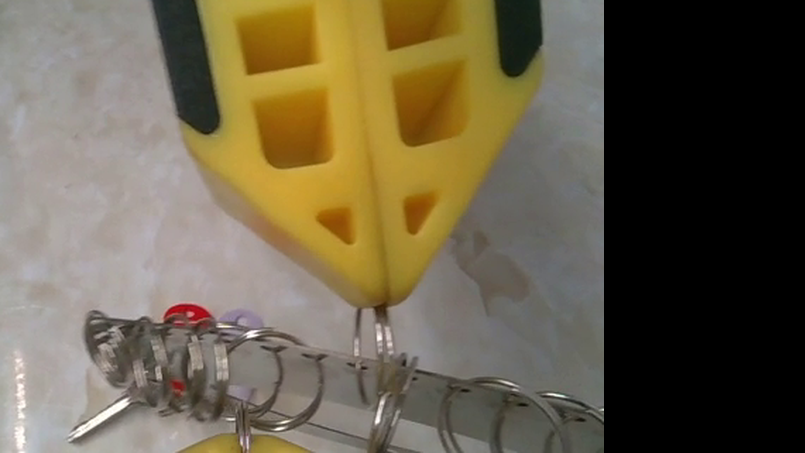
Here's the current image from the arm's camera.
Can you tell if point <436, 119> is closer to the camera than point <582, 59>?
yep
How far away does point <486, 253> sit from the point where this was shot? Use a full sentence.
The distance from the camera to point <486, 253> is 0.279 m.
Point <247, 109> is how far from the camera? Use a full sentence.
By my estimate, point <247, 109> is 0.076 m from the camera.
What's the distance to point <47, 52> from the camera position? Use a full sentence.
From the lens, point <47, 52> is about 0.350 m away.
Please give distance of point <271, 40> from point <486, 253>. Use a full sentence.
The vector from point <271, 40> to point <486, 253> has a length of 0.224 m.
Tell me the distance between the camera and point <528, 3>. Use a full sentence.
By my estimate, point <528, 3> is 0.079 m from the camera.
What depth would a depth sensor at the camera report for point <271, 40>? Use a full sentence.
The camera sees point <271, 40> at a depth of 0.079 m.
